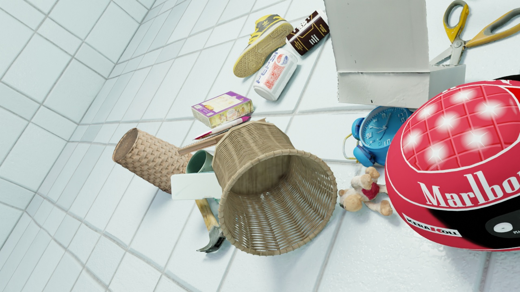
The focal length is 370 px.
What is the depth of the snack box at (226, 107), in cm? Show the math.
Endpoints: (197, 119), (249, 99)
Real size ≈ 17.3 cm
Size in the image = sqrt((249 - 197)^2 + (119 - 99)^2) = 56 px
Distance = focal length * real size / size in the image = 370 * 17.3 / 56 = 114.3 cm
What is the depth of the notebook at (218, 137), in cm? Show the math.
Endpoints: (178, 152), (265, 121)
Real size ≈ 25.1 cm
Size in the image = sqrt((265 - 178)^2 + (152 - 121)^2) = 92 px
Distance = focal length * real size / size in the image = 370 * 25.1 / 92 = 100.9 cm
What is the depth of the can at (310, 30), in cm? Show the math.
Endpoints: (292, 48), (326, 19)
Real size ≈ 12.4 cm
Size in the image = sqrt((326 - 292)^2 + (48 - 19)^2) = 45 px
Distance = focal length * real size / size in the image = 370 * 12.4 / 45 = 102.0 cm
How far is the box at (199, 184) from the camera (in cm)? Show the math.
Endpoints: (170, 189), (221, 187)
Real size ≈ 12.6 cm
Size in the image = sqrt((221 - 170)^2 + (189 - 187)^2) = 51 px
Distance = focal length * real size / size in the image = 370 * 12.6 / 51 = 91.4 cm
